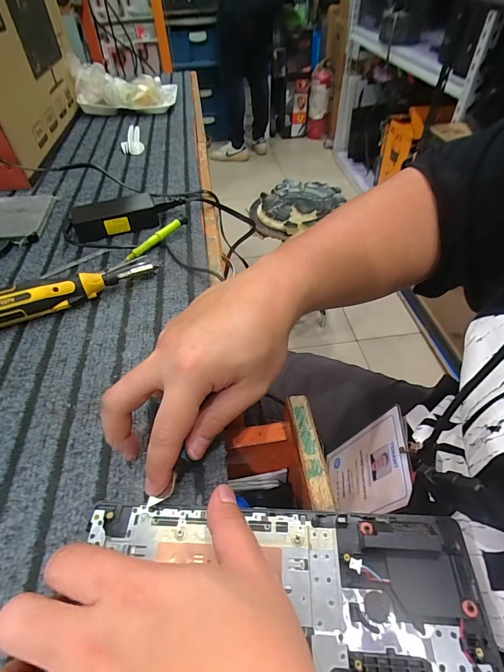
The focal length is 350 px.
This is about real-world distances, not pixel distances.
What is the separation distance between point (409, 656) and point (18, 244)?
1.866 feet

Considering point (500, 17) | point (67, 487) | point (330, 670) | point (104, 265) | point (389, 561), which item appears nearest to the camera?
point (330, 670)

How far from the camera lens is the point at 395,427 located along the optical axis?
0.341 m

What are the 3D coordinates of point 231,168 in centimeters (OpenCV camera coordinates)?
(-13.8, -113.6, 237.0)

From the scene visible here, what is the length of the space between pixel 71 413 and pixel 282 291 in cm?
20.5

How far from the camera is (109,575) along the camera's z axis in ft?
0.555

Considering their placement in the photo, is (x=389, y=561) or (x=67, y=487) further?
(x=67, y=487)

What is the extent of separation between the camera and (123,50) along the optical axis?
1400 millimetres

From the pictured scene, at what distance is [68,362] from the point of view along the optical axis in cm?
33.6

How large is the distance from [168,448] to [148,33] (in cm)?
197.6

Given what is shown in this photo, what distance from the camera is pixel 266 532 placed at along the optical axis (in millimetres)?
229

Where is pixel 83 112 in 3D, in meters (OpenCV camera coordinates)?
(-0.409, -0.543, 0.851)

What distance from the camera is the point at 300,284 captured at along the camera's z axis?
263 mm

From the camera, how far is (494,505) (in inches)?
7.99

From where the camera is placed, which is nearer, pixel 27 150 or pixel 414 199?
pixel 414 199

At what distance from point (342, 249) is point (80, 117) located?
0.850m

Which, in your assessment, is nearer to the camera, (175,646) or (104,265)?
(175,646)

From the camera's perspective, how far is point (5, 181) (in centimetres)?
58.0

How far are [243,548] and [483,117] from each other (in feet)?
4.593

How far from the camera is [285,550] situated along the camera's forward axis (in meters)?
0.222

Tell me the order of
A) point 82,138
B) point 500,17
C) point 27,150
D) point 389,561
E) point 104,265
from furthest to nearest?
point 500,17
point 82,138
point 27,150
point 104,265
point 389,561

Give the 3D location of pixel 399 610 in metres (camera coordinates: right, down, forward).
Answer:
(0.085, 0.157, 0.201)

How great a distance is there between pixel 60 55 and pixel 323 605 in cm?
111.1
